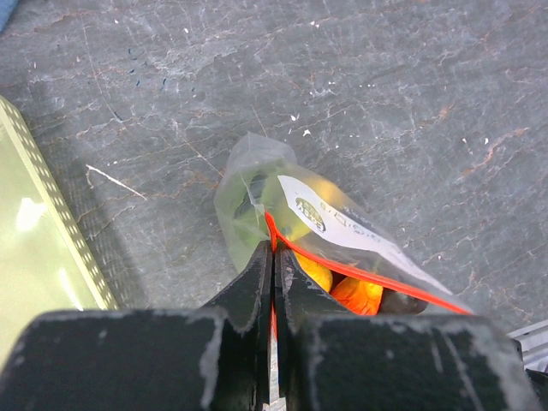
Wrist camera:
- At what distance from the camera does the spot at (475, 17) appear?
- Around 52.4 cm
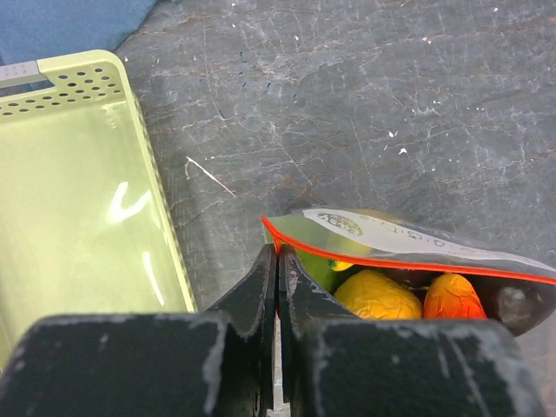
- At what distance from the camera does the spot at (170, 37) appear?
- Around 36.8 cm
